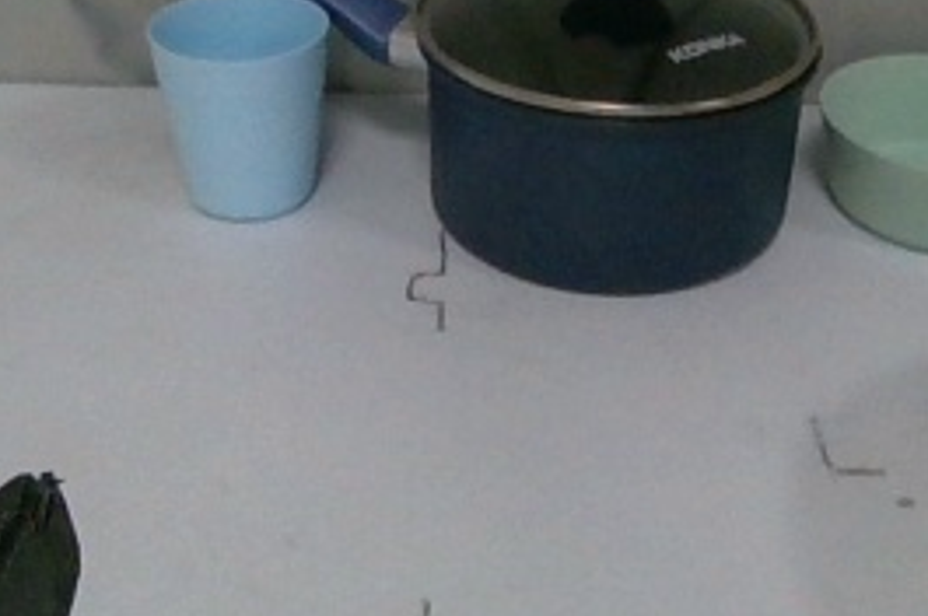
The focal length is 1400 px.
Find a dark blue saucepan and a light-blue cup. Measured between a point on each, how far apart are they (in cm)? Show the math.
Dark blue saucepan: pixel (691, 54), depth ≈ 55.3 cm
Light-blue cup: pixel (250, 106), depth ≈ 58.4 cm
Offset across the image ≈ 18.0 cm
Depth offset = 58.4 - 55.3 = 3.1 cm
Total distance = sqrt(offset across the image^2 + depth offset^2) = sqrt(18.0^2 + 3.1^2) = 18.3 cm
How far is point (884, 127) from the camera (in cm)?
67.0
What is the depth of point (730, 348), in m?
0.549
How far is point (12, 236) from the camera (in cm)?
60.6
